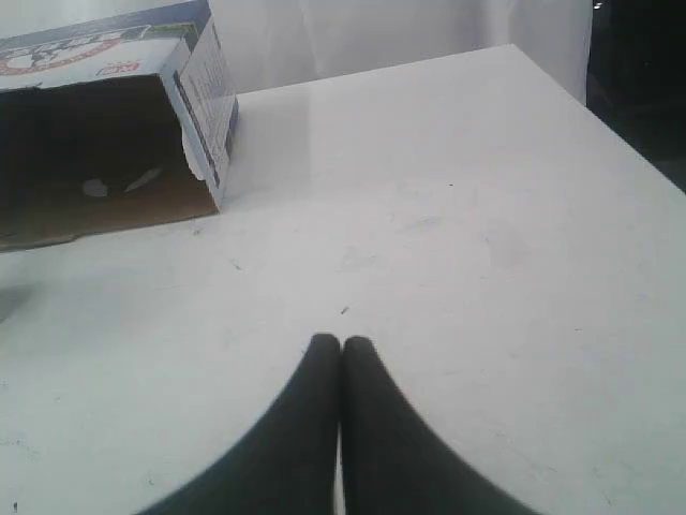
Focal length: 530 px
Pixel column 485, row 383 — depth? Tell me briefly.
29 cm.
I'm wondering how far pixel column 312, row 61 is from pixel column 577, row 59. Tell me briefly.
Looks like 37 cm.
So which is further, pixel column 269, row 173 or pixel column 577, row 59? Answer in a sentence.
That would be pixel column 577, row 59.
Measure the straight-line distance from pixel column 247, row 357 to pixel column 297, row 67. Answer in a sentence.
That's roughly 51 cm.
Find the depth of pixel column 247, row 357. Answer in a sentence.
The camera is 33 cm from pixel column 247, row 357.
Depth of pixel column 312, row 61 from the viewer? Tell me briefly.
About 74 cm from the camera.
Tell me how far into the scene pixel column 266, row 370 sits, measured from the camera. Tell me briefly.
Approximately 32 cm.
